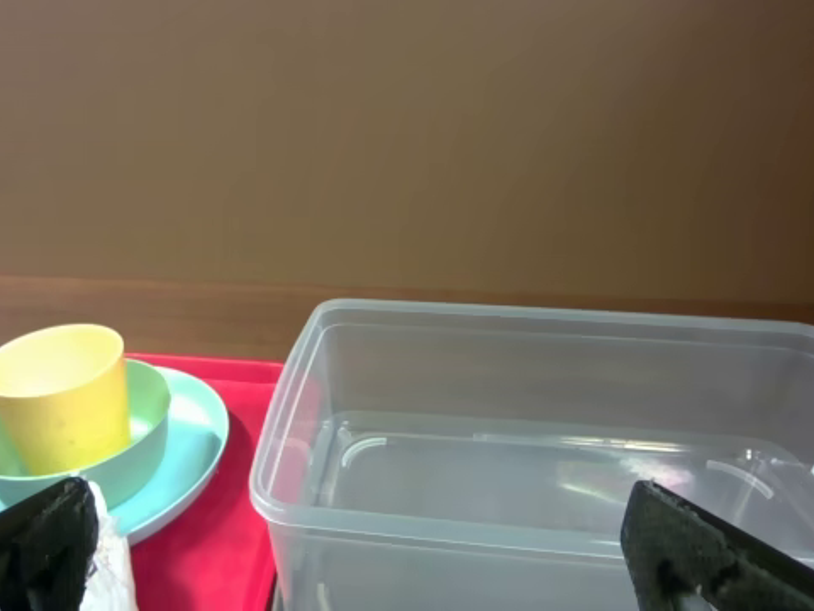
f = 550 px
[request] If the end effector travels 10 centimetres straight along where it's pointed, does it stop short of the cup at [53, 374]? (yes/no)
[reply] Yes
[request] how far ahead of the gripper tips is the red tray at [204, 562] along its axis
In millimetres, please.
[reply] 136
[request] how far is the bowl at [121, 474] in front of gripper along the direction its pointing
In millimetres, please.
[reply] 168
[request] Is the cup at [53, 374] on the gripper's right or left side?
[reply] left
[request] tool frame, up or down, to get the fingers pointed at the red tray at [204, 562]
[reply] down
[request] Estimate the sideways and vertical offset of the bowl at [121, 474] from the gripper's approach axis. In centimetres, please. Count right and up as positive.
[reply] [-13.5, -14.4]
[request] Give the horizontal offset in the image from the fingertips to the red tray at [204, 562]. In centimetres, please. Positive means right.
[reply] -8.4
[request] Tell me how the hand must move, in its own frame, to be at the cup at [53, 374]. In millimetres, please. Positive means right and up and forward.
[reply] [-173, -93, 190]
